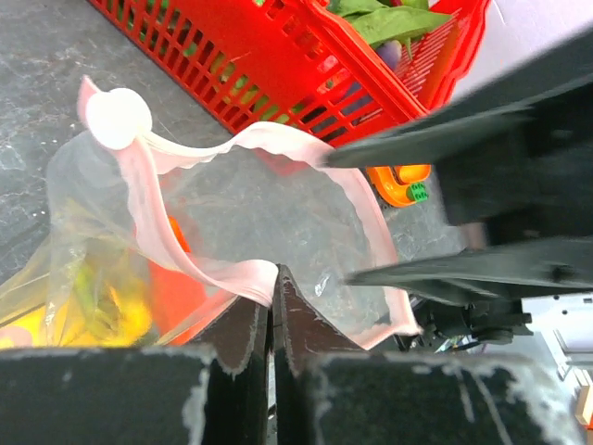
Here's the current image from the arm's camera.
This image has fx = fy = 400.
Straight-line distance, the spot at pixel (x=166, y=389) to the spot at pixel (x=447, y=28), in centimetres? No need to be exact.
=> My estimate is 56 cm.
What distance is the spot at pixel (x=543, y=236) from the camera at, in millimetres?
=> I'd estimate 190 mm.
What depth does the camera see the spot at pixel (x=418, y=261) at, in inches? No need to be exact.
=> Approximately 7 in.
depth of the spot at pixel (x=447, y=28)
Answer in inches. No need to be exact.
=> Somewhere near 19 in.
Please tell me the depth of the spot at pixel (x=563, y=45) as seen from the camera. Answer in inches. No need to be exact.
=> 6 in from the camera.
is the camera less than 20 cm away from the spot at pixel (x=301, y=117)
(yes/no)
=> No
